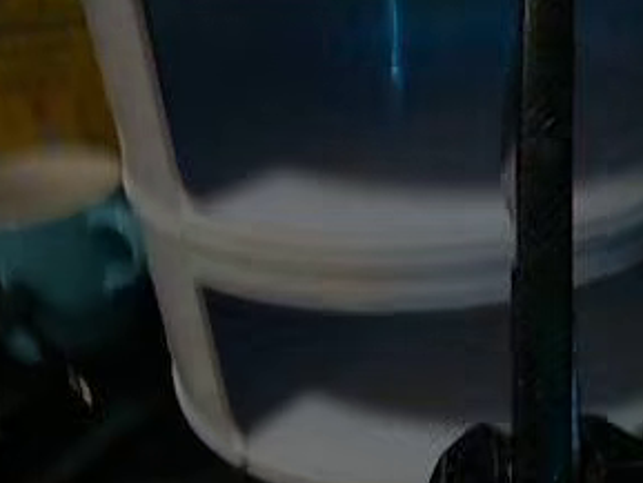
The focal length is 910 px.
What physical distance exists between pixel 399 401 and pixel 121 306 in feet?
0.490

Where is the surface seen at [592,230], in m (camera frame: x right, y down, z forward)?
(0.092, -0.004, 0.302)

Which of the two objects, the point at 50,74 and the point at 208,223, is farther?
the point at 50,74

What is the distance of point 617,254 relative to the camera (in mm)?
312

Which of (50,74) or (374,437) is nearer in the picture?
(374,437)

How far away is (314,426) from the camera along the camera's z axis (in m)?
0.364

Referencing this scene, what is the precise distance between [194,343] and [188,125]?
85 millimetres

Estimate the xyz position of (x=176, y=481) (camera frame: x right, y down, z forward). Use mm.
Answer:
(-55, 92, 353)

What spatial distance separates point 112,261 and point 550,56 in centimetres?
37.0

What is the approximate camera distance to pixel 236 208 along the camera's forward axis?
0.317 m

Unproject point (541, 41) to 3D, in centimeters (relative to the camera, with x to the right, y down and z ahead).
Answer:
(2.5, -2.3, 10.2)

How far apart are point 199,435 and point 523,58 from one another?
0.974 feet

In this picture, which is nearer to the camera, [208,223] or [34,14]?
[208,223]

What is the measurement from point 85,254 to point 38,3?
0.539ft

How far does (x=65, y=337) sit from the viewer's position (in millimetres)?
433

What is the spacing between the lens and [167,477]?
1.168 ft

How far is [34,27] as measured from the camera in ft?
1.729

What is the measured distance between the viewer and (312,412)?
371 millimetres

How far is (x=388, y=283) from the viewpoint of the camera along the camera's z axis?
30.1 cm

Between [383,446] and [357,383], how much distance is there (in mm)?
41

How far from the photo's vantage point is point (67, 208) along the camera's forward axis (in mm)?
445
